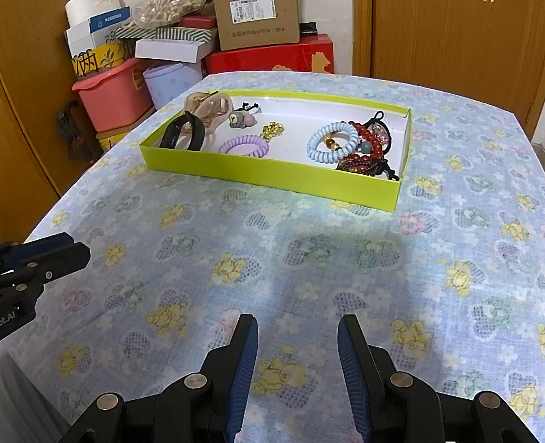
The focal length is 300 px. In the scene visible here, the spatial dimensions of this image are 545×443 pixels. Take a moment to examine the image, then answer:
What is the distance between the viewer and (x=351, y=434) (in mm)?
130

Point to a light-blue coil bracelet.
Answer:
[333,142]

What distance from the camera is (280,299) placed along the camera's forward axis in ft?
0.653

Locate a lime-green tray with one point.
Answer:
(269, 177)

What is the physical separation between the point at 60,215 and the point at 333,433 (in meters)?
0.372

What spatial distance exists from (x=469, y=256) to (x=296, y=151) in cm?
20.5

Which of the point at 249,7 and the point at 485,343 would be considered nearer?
the point at 485,343

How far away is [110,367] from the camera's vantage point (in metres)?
0.173

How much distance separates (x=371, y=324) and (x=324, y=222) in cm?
9.5

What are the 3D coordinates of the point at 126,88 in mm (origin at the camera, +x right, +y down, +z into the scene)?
(-477, -441, 822)

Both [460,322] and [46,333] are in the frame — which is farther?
[46,333]

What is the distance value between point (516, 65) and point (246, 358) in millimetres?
1488

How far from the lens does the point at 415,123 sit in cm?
35.1

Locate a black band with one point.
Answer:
[187, 131]

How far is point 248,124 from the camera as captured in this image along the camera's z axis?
14.59 inches

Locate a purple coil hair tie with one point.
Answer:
(244,145)

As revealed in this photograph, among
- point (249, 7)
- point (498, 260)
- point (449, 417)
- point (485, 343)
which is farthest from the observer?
point (249, 7)

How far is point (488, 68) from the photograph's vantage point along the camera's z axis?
35.12 inches

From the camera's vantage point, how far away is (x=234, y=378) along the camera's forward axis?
75 mm

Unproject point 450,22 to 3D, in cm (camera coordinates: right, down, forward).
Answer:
(64.9, -79.2, 80.5)

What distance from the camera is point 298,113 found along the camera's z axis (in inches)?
14.89
